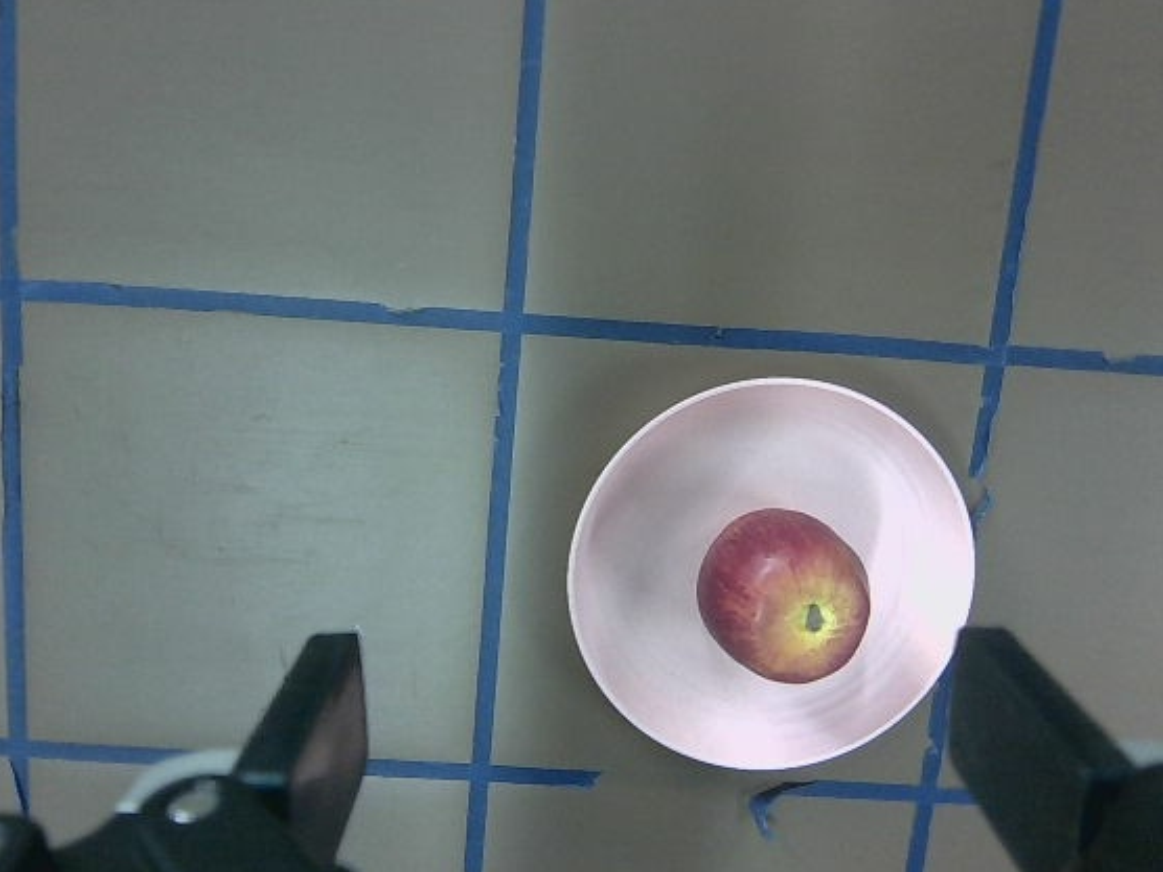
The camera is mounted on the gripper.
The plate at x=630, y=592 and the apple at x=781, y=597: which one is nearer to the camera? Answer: The apple.
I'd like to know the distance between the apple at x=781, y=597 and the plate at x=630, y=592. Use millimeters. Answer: ~93 millimeters.
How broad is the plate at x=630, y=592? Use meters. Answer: ~0.197 meters.
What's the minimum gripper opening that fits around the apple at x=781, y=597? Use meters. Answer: ~0.078 meters.
